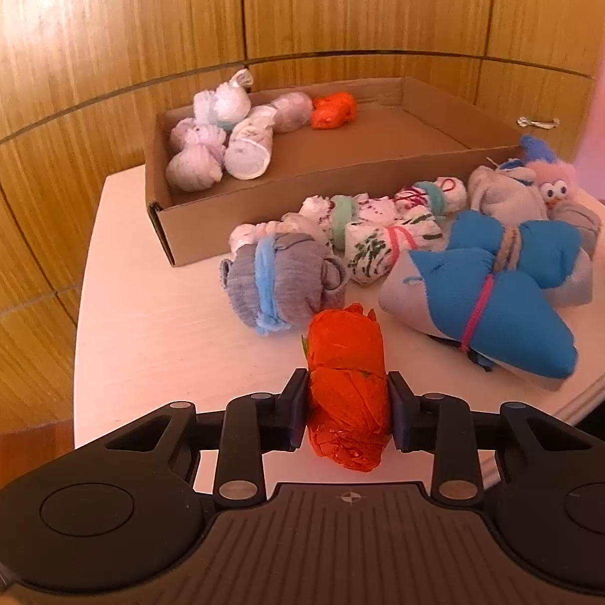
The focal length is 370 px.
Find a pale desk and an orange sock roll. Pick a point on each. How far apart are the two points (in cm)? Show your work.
Pale desk: at (152, 316), depth ≈ 20.1 cm
Orange sock roll: at (347, 386), depth ≈ 11.9 cm
Offset in the image plane ≈ 12.1 cm
Depth offset = 20.1 - 11.9 = 8.2 cm
Straight-line distance = √(offset in the image plane² + depth offset²) = √(12.1² + 8.2²) = 14.6 cm
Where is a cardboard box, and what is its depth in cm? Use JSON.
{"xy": [243, 205], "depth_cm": 22.0}
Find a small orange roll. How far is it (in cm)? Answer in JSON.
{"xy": [334, 110], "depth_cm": 37.1}
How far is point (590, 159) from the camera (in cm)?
62.6
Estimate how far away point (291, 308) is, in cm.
17.4
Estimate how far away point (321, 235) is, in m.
0.215
